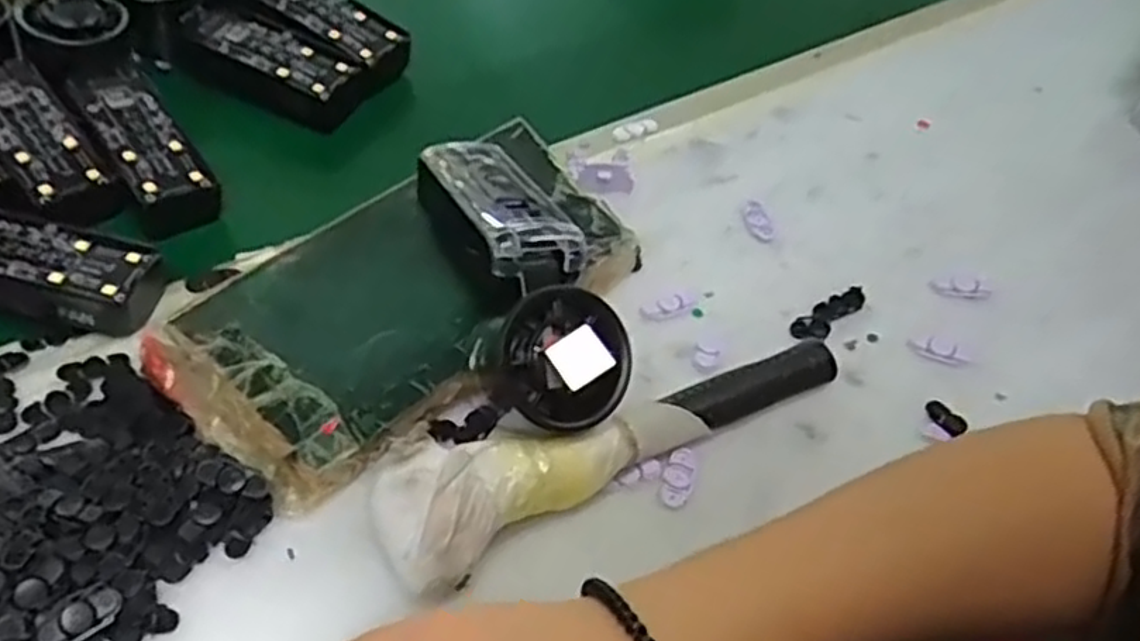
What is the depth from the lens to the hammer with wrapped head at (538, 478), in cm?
37.6
